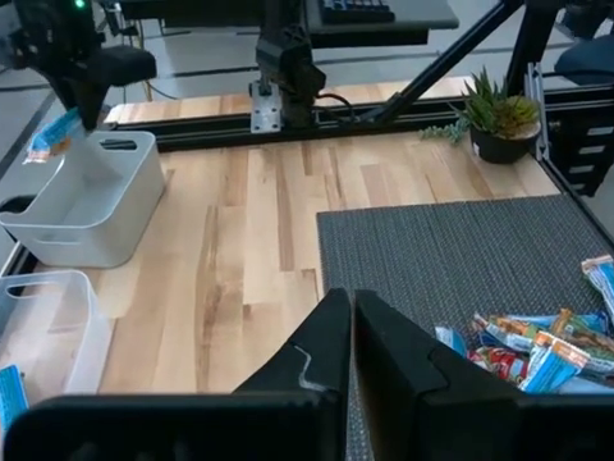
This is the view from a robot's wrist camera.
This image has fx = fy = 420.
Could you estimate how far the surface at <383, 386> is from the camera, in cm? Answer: 7.3 cm
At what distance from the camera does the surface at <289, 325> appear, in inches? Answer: 17.9 in
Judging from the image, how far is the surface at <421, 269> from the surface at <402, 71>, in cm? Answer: 233.1 cm
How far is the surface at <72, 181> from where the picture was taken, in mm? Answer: 610 mm
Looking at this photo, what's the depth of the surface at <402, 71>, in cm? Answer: 254.3 cm
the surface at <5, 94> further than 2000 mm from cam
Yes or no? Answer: Yes
